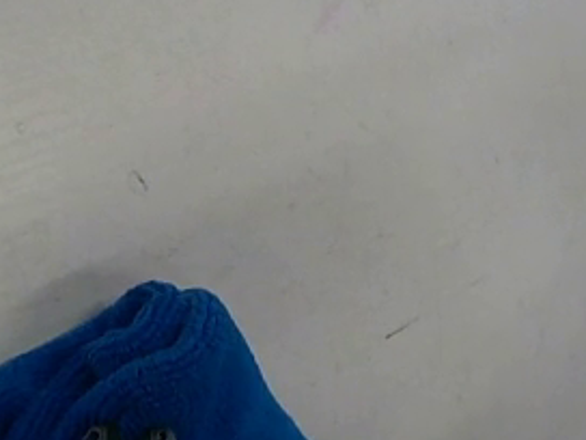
the spot at (x=145, y=389) compared to the spot at (x=330, y=115), nearer ... the spot at (x=145, y=389)
the spot at (x=552, y=175) vs the spot at (x=126, y=210) nearer ... the spot at (x=126, y=210)
lens-to-spot at (x=289, y=344) distance ... 20 centimetres
estimated 3D distance, the spot at (x=552, y=175) to the spot at (x=330, y=115) ... 9 centimetres
distance from camera to the spot at (x=182, y=218) ... 19 centimetres
direct distance the spot at (x=145, y=389)–the spot at (x=182, y=218) ... 5 centimetres
the spot at (x=513, y=74) to the spot at (x=126, y=210) dist ... 14 centimetres
